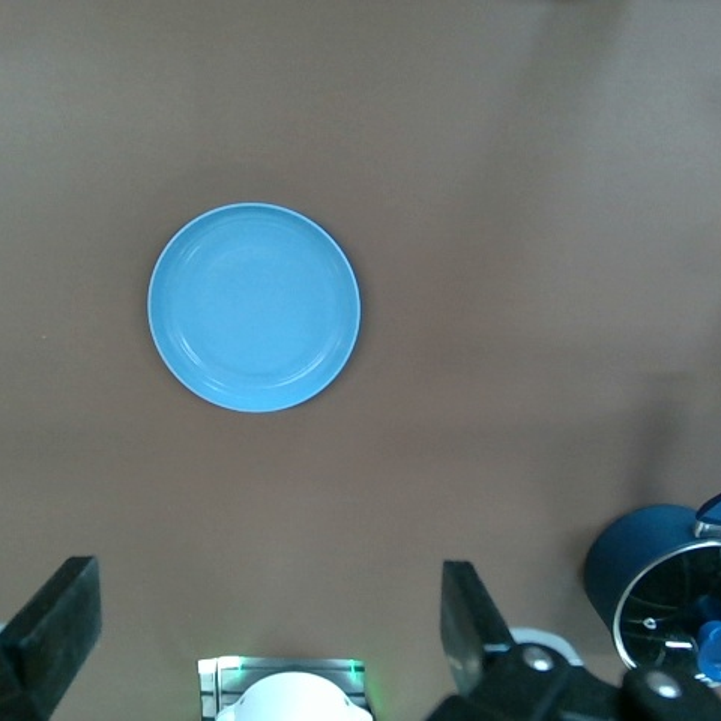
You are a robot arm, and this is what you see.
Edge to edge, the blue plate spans 8 inches.
